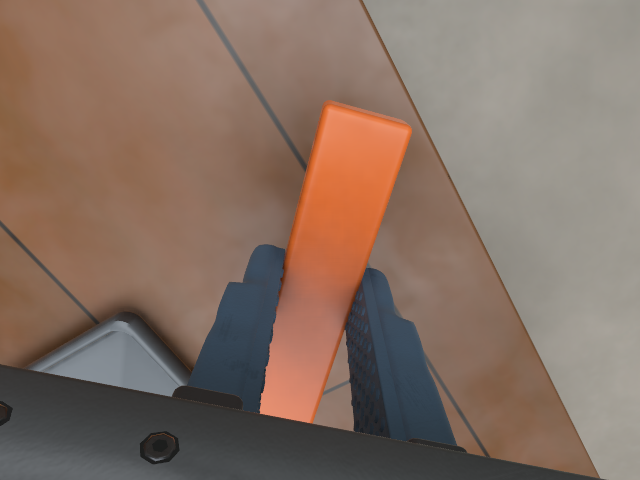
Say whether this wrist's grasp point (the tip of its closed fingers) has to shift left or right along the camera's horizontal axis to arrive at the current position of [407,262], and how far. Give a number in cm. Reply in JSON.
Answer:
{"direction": "right", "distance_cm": 4.5}

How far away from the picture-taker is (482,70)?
0.98 meters

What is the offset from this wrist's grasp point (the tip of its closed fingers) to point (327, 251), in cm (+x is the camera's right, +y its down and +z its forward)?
(0.4, -1.1, -1.9)

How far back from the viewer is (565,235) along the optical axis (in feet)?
3.75

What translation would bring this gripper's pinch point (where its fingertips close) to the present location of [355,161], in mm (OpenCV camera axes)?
(12, -37, -30)

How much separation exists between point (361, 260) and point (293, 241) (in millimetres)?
22

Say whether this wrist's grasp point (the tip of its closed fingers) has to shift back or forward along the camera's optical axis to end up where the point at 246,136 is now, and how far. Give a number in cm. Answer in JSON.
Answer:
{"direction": "forward", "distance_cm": 3.7}

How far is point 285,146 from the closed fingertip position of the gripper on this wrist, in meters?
0.07

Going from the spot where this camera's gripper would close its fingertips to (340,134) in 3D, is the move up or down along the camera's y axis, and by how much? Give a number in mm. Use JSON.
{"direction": "up", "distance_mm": 44}

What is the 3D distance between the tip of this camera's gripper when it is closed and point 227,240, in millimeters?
73

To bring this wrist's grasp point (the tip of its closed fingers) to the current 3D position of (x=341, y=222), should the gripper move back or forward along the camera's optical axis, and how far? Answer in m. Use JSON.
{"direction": "back", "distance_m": 0.023}

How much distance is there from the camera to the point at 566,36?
950 millimetres

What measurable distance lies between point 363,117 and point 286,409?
0.11 meters

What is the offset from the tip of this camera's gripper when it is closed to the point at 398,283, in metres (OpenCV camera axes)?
(0.042, 0.008, 0.067)

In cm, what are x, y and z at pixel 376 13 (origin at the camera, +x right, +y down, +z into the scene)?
(12.3, -49.4, 93.2)

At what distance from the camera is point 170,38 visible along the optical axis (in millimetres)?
173

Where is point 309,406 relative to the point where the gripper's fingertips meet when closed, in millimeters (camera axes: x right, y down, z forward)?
(-2, 47, 7)

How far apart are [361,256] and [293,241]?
0.02 metres

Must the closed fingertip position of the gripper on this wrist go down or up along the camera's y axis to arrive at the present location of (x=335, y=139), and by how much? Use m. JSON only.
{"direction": "up", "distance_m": 0.043}

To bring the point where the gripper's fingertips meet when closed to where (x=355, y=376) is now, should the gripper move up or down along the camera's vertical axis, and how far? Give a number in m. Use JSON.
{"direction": "down", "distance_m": 0.023}
